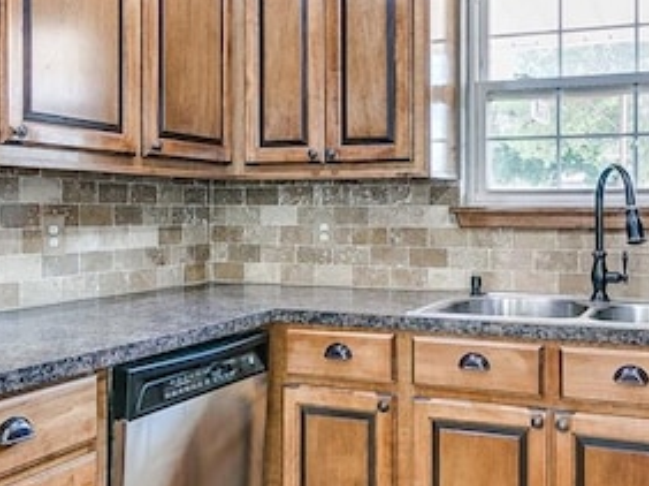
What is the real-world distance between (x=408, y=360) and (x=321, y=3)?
1.32 metres

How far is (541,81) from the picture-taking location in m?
2.93

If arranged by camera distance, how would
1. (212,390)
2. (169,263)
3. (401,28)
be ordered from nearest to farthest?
(212,390), (401,28), (169,263)

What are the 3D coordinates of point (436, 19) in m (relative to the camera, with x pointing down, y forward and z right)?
(-0.77, 2.78, 0.39)

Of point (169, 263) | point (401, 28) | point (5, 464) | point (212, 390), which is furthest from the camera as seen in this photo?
point (169, 263)

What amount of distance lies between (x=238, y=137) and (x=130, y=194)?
17.9 inches

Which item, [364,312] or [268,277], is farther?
[268,277]

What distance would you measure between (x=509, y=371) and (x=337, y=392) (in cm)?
55

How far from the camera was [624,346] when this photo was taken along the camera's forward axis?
2053mm

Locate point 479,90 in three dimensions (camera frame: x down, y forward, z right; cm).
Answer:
(-58, 304, 60)

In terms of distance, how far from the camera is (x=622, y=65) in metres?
2.82

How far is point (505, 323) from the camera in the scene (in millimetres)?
2218

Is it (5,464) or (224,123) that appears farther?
(224,123)

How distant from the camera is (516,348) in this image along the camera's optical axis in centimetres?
219

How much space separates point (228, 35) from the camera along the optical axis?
301 cm

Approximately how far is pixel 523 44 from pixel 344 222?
3.17 feet

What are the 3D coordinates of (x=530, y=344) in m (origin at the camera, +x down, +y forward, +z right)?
(0.28, 2.18, 0.58)

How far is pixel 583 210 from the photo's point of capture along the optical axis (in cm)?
276

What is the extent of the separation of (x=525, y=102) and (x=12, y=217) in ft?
5.94

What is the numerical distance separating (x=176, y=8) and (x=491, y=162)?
124cm

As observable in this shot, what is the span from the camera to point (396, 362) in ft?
7.79

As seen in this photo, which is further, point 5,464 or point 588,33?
point 588,33

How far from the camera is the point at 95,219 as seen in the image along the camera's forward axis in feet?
9.55
